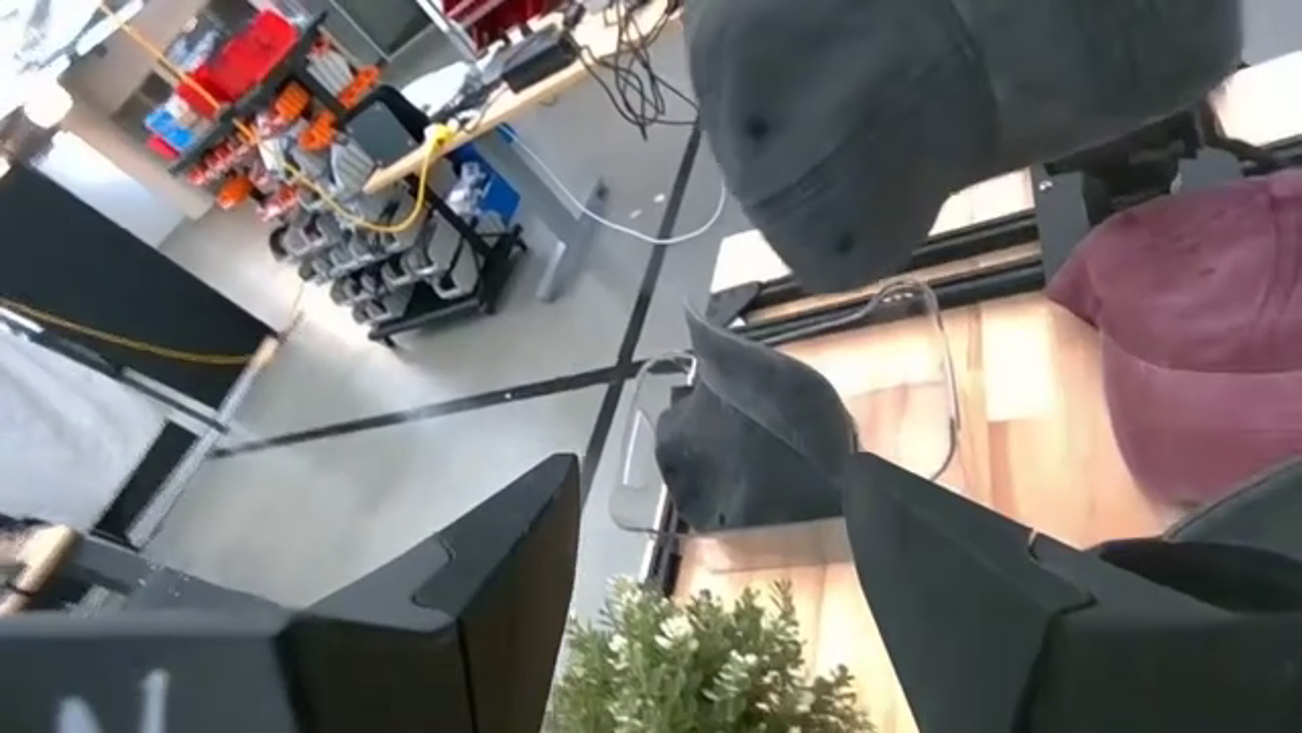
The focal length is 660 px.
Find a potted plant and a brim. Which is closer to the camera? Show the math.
Potted plant: pixel (684, 668), depth ≈ 29.8 cm
Brim: pixel (1205, 424), depth ≈ 36.9 cm
Depths: 29.8 < 36.9
Answer: potted plant
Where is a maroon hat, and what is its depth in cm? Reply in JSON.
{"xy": [1182, 275], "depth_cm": 40.8}
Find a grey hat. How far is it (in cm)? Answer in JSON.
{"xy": [883, 100], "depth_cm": 26.3}
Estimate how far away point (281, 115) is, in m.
2.572
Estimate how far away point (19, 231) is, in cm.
347.4
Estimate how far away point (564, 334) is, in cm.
268.8
